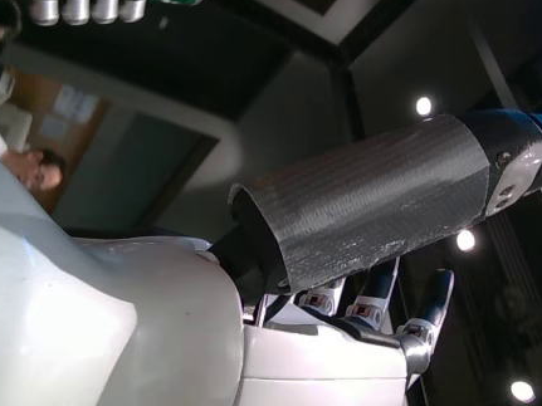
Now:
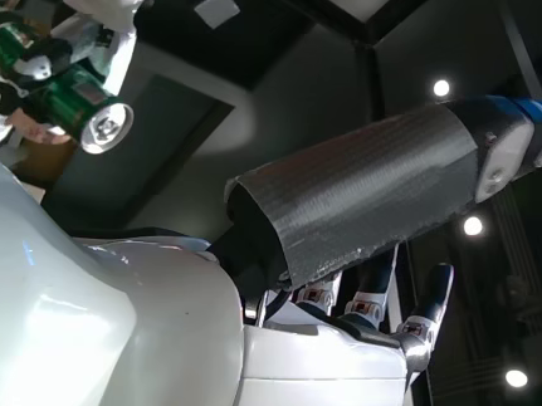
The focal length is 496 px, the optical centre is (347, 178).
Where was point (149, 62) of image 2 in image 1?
[131, 100]
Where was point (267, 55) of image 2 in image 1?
[249, 86]
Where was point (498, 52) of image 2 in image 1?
[476, 67]
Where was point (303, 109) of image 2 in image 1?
[289, 137]
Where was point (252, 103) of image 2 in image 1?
[237, 134]
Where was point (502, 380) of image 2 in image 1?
[508, 394]
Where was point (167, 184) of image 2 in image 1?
[157, 221]
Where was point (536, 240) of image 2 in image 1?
[530, 250]
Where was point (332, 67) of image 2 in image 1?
[314, 93]
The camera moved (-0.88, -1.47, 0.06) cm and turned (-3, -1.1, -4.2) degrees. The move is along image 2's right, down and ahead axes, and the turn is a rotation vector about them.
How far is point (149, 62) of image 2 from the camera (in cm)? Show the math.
In image 1: (131, 100)
Lens distortion: small
With the camera's turn undone = (131, 100) rotated by (3, 1.1, 4.2) degrees = (147, 59)
Disparity in y = 59 - 62 = -3 px, too small to triangulate
Depth ~ 356.3 cm
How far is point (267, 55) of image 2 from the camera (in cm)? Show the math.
In image 1: (249, 86)
Lens distortion: small
With the camera's turn undone = (249, 86) rotated by (3, 1.1, 4.2) degrees = (266, 53)
Disparity in y = 53 - 55 = -2 px, too small to triangulate
Depth ~ 366.3 cm
